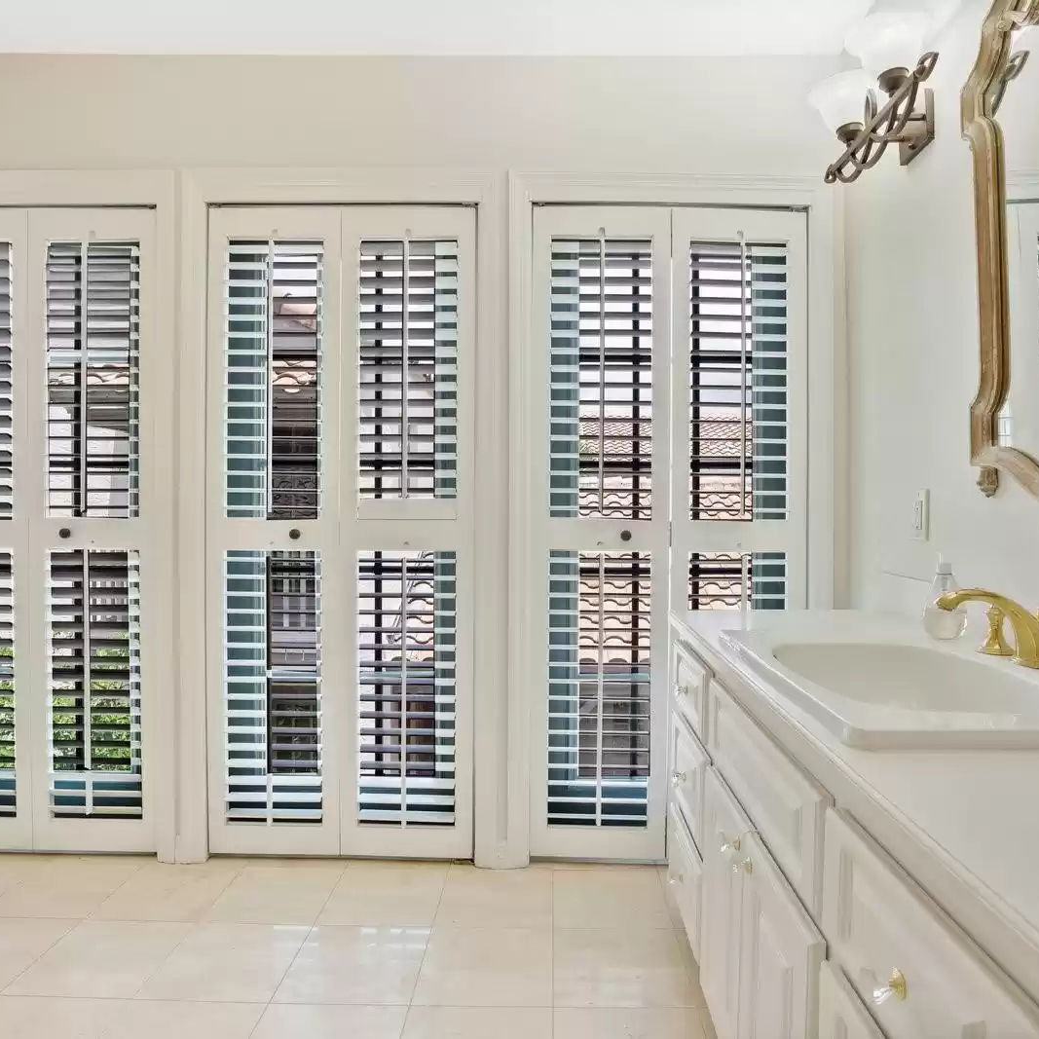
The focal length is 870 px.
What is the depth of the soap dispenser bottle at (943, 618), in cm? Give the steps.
Endpoints: (944, 561), (944, 640)
Physical span ≈ 13.3 cm
Span in the image = 640 − 561 = 79 px
Depth = focal length × physical span / span in the image = 870 × 13.3 / 79 = 146.5 cm
